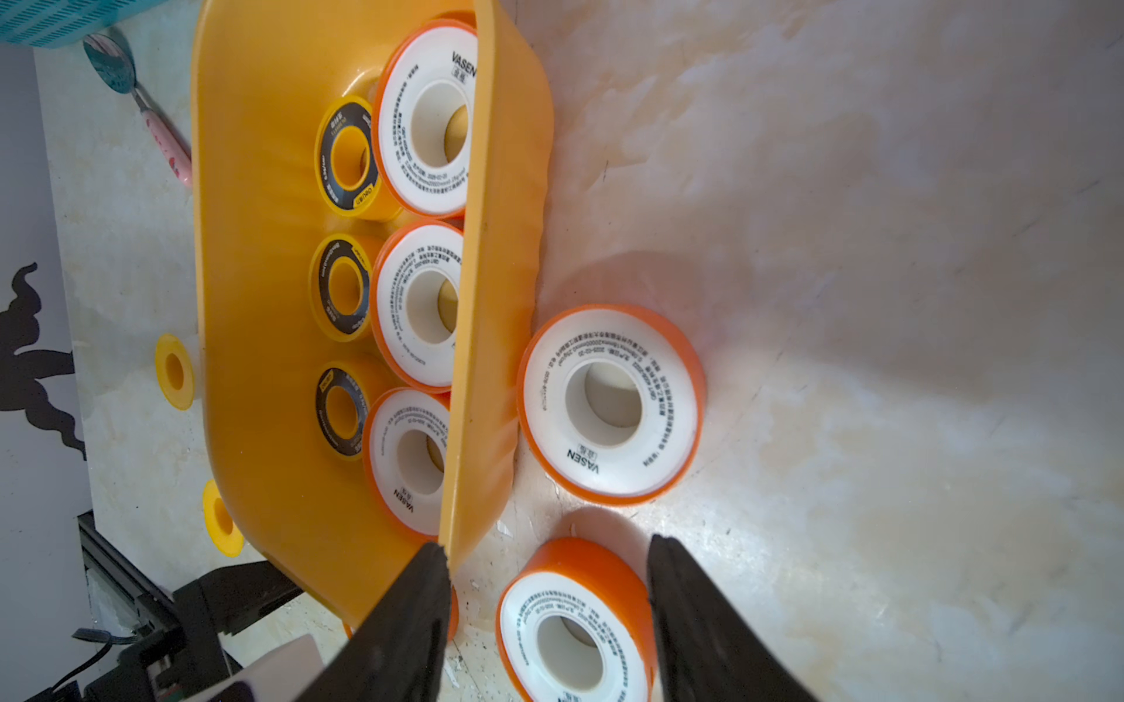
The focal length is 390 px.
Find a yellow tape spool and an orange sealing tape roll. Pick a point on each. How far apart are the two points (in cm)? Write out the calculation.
Yellow tape spool: at (349, 181), depth ~ 21.1 cm
Orange sealing tape roll: at (419, 257), depth ~ 18.2 cm
Difference in the image plane ~ 6.4 cm
Depth difference = 21.1 - 18.2 = 2.9 cm
Straight-line distance = sqrt(difference in the image plane**2 + depth difference**2) = sqrt(6.4**2 + 2.9**2) = 7.0 cm
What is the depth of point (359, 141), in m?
0.206
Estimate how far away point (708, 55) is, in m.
0.142
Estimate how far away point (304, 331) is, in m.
0.238
